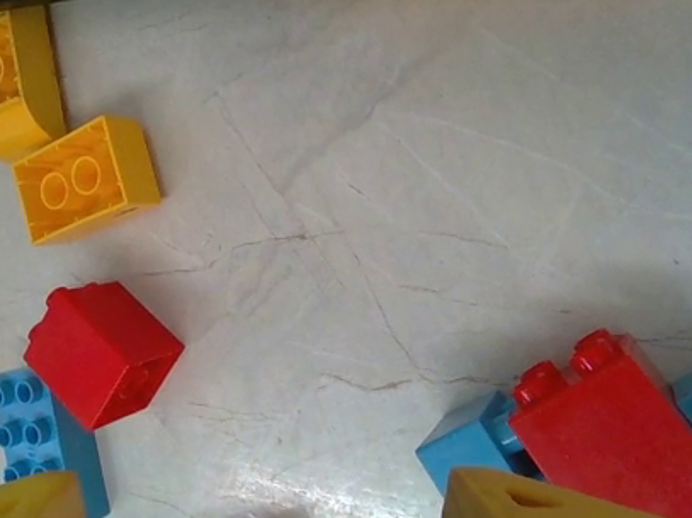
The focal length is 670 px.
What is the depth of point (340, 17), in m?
0.204
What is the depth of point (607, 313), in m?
0.175
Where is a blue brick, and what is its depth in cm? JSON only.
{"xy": [41, 439], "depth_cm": 24.7}
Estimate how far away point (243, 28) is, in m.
0.221
